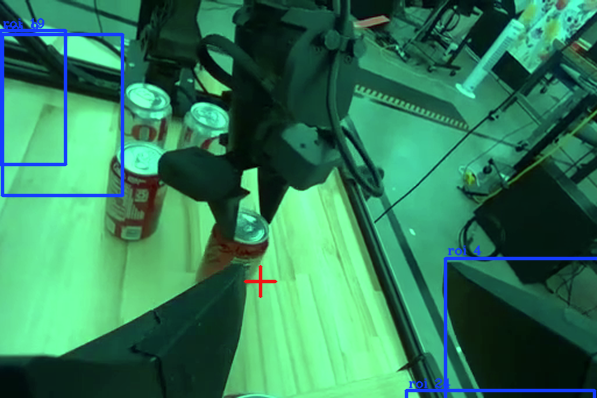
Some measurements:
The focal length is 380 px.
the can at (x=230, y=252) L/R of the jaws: left
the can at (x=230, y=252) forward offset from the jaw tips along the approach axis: 26 cm
